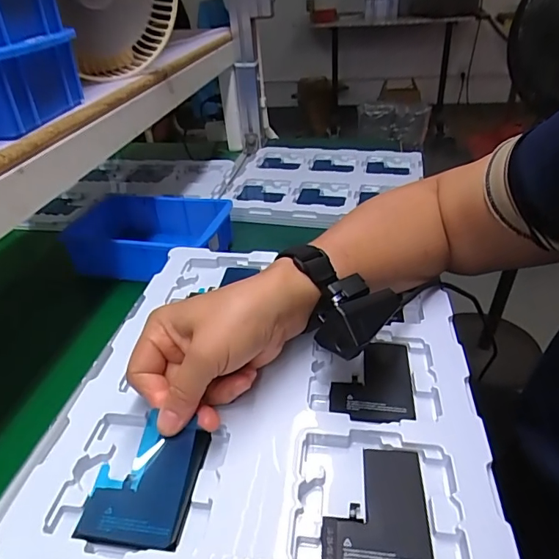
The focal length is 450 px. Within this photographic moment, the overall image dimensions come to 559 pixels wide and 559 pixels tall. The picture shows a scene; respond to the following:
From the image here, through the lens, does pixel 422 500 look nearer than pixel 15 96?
Yes

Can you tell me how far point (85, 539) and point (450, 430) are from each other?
22.6cm

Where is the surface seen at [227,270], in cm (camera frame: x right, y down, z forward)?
(-5.4, -0.9, 46.7)

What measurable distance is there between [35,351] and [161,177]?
395 millimetres

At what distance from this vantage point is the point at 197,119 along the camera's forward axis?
3.202ft

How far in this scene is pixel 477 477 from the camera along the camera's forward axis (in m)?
0.267

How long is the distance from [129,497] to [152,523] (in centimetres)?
2.4

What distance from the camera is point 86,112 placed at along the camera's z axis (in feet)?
1.432

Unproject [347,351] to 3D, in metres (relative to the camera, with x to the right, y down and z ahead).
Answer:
(0.044, 0.047, 0.294)

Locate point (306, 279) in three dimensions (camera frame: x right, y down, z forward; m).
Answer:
(0.019, 0.000, 0.316)

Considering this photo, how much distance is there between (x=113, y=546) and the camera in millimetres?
246

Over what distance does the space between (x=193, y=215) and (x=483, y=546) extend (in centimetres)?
52.4

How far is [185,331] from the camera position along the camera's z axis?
290mm

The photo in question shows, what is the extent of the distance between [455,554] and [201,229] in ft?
1.686

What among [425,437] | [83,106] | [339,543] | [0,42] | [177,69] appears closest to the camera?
[339,543]

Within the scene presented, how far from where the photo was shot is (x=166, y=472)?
27.8 cm

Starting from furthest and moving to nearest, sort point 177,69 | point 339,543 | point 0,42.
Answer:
1. point 177,69
2. point 0,42
3. point 339,543

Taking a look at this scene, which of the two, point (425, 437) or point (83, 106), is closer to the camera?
point (425, 437)

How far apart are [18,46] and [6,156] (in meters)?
0.083

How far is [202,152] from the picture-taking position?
107.4cm

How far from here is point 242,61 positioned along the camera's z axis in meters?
0.886

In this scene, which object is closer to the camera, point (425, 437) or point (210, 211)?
point (425, 437)

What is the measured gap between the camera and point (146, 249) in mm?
542
